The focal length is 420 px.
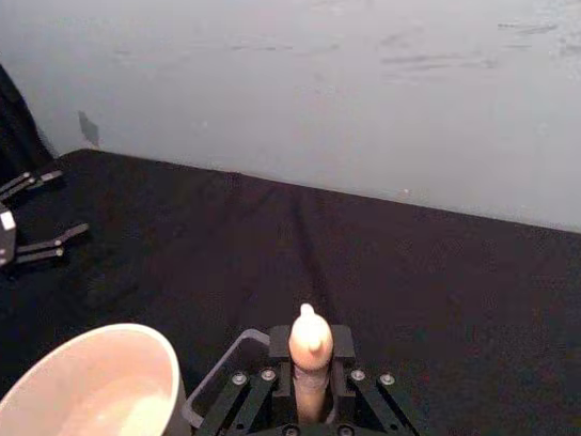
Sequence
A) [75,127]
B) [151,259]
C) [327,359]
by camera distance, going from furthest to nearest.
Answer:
[75,127], [151,259], [327,359]

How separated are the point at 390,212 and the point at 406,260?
0.074 meters

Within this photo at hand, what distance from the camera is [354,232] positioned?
1.459ft

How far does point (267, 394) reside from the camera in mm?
128

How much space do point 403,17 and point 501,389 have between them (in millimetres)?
296

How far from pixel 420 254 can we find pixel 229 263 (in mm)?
197

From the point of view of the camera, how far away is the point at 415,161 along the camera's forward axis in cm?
43.2

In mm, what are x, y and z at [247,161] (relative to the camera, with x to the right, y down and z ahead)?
(-60, -78, 584)

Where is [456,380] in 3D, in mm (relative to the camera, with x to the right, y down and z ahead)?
(117, 115, 299)

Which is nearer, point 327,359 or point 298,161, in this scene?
point 327,359

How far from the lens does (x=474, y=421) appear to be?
27.5cm

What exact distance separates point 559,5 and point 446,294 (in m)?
0.231

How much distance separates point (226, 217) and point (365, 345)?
0.252 metres

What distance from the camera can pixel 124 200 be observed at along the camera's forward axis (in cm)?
62.3

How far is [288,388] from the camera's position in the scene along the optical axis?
0.436 ft

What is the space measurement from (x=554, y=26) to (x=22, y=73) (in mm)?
867

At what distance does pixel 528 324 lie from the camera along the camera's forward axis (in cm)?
31.9

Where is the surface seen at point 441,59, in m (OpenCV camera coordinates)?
(0.129, -0.135, 0.353)

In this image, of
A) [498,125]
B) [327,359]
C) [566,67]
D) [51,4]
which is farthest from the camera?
[51,4]

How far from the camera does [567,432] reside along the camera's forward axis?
257 millimetres

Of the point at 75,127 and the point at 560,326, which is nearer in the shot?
the point at 560,326

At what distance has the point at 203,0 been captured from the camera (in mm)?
452

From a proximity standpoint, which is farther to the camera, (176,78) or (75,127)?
(75,127)
